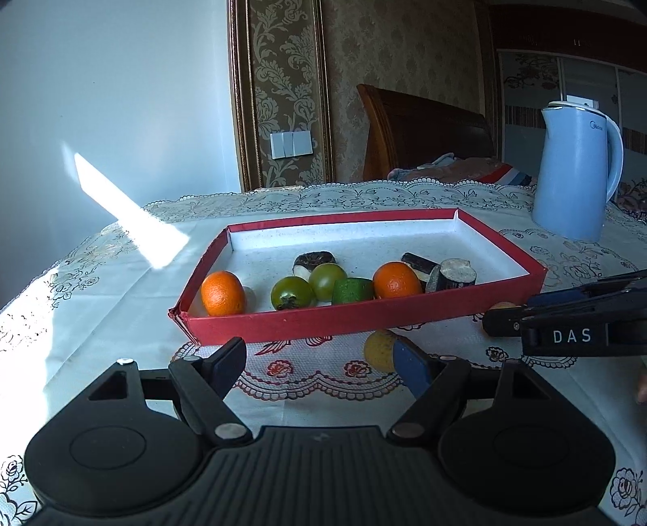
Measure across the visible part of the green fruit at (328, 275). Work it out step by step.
Actual size ≈ 3.1 cm
Endpoints: (315, 294), (336, 264)
Apparent size = √((336 - 315)² + (294 - 264)²) = 37 px
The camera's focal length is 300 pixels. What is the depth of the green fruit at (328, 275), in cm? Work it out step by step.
Distance = focal length × actual size / apparent size = 300 × 3.1 / 37 = 25.1 cm
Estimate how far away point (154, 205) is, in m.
0.695
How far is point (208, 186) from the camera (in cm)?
88.6
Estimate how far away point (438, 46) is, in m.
1.539
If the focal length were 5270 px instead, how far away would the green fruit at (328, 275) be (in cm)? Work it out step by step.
Distance = focal length × actual size / apparent size = 5270 × 3.1 / 37 = 441.5 cm
